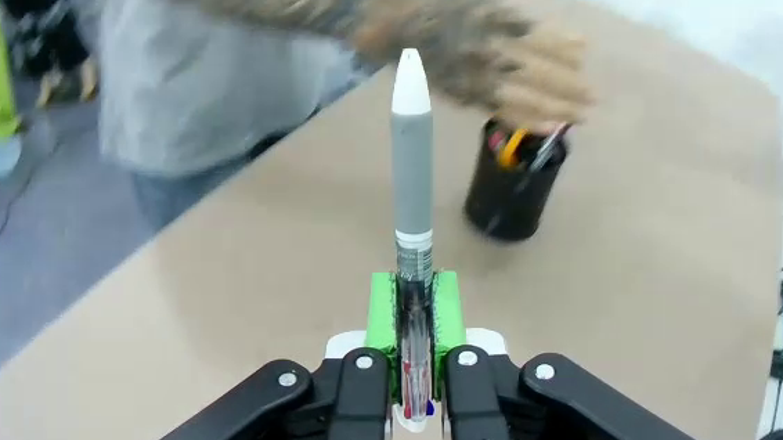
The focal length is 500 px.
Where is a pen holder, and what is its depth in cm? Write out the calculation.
Pixel: (505, 199)
Opposite edges: (474, 174), (548, 195)
Size in the image = sqrt((548 - 474)**2 + (195 - 174)**2) = 77 px
True size ~ 7.2 cm
Depth = focal length * true size / size in the image = 500 * 7.2 / 77 = 46.8 cm
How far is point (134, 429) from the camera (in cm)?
31.8
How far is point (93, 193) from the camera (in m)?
1.630
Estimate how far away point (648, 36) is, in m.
0.839
